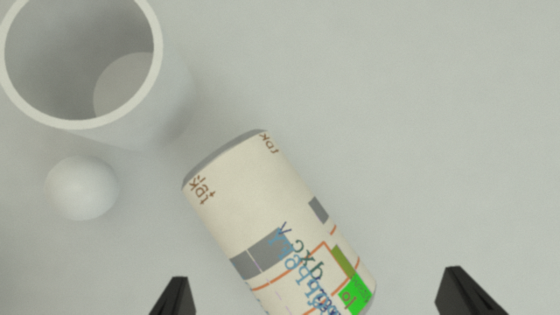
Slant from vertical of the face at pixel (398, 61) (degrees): 90
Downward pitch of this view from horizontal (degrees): 83
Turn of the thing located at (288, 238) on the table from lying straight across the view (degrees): 54
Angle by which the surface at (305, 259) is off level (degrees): 10
